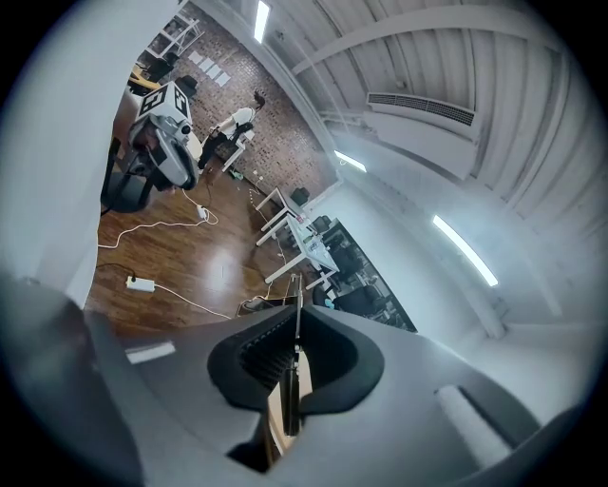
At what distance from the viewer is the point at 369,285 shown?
179.8 cm

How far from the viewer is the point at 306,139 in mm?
3027

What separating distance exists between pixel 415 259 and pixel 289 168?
3.550m

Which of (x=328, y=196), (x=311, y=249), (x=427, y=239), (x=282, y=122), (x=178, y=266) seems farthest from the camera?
(x=328, y=196)

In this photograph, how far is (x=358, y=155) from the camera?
285.8 cm

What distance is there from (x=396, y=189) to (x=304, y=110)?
8.356ft

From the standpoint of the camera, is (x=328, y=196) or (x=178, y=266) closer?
(x=178, y=266)

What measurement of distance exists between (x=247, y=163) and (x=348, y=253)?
322.1 cm

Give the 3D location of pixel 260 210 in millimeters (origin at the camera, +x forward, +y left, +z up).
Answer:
(2980, 912, 692)

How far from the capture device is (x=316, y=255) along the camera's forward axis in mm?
1831

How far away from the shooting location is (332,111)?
195.5 centimetres

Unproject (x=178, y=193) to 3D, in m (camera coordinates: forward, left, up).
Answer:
(1.311, 1.460, 0.575)

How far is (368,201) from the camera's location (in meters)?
3.336

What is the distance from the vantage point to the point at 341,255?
3.316 meters

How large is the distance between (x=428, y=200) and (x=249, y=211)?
314.4 centimetres

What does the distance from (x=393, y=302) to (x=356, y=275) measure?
38.98 inches

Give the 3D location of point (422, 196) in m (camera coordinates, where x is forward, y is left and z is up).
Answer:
(1.959, -2.029, 0.789)

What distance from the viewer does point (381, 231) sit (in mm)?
2905

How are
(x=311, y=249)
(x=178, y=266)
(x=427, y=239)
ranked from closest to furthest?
(x=178, y=266)
(x=311, y=249)
(x=427, y=239)

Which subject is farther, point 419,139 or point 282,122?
point 282,122

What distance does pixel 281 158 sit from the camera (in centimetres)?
321.2

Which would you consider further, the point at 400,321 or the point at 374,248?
the point at 374,248

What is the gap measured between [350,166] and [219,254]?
358.3 cm
